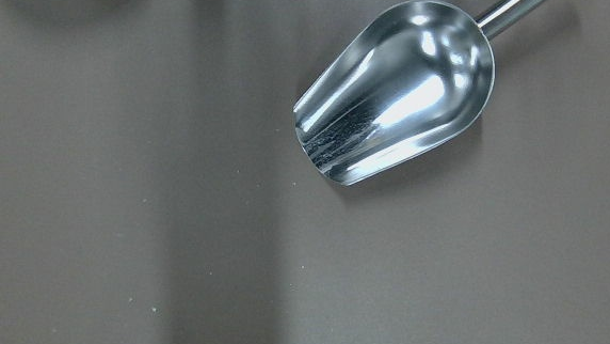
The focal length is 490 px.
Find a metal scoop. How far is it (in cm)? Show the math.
Pixel: (400, 91)
Endpoints: (408, 2), (493, 87)
Size in the image = √((493 − 408)² + (87 − 2)²) = 120 px
True size ≈ 8.1 cm
Distance = focal length × true size / size in the image = 490 × 8.1 / 120 = 33.1 cm
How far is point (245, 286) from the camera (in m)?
0.37
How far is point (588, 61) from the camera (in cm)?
36.8
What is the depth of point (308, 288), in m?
0.37
